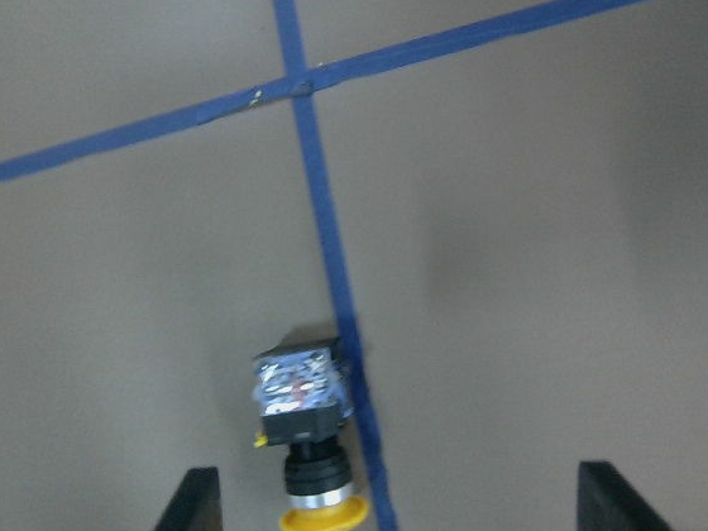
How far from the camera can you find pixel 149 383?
28.1 centimetres

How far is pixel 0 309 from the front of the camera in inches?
11.48

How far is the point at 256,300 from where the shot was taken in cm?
27.0

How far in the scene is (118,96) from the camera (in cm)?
27.5

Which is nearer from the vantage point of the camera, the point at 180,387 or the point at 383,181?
the point at 383,181

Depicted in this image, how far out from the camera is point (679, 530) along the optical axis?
24.5 centimetres

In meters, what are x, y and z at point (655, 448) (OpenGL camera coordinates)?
(0.126, -0.076, -0.245)

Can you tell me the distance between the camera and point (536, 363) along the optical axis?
0.251 m

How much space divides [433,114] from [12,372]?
240mm

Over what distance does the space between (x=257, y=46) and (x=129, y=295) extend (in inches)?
5.14

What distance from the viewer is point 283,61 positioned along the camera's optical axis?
0.857 feet

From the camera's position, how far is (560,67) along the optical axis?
242 millimetres

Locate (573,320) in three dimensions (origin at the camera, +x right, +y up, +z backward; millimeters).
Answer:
(92, -23, -247)

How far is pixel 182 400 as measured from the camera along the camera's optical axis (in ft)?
0.913

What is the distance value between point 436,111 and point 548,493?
0.561ft

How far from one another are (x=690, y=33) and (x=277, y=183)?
0.592ft

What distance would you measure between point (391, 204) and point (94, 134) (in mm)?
146

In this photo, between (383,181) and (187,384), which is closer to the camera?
(383,181)

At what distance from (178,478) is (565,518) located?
178 mm

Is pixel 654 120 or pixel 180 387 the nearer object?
pixel 654 120

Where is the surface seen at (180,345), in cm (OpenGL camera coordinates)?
(-8.2, -3.8, -27.7)
